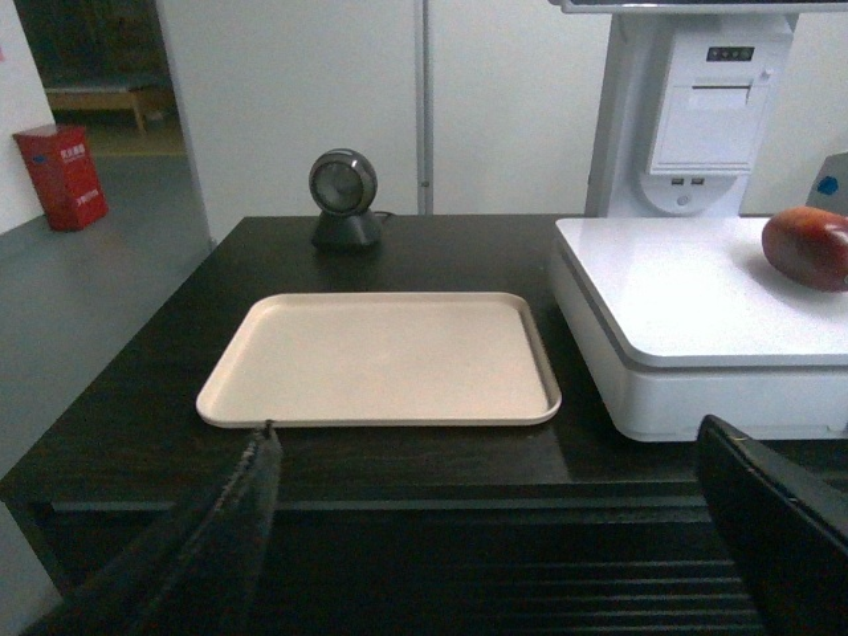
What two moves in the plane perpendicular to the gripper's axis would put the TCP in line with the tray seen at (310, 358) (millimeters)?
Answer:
Go 128 millimeters to the left and 216 millimeters down.
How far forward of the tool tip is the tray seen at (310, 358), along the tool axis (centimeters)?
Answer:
About 35.4 centimeters.
